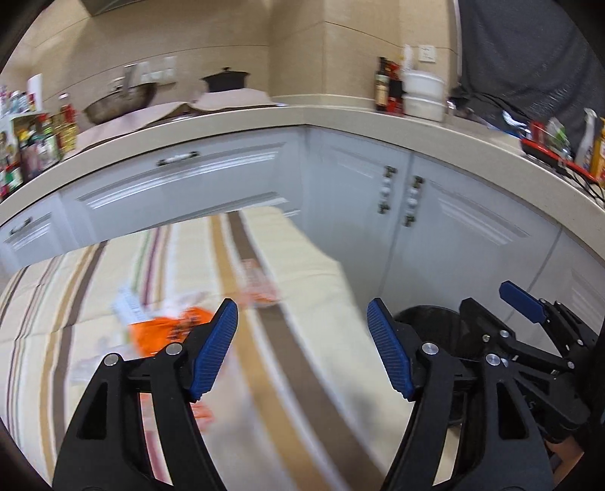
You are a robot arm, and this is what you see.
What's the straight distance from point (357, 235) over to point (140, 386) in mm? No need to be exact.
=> 653
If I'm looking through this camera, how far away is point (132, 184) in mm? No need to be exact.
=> 492
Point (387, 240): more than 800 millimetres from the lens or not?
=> No
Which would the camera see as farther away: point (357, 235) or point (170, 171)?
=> point (357, 235)
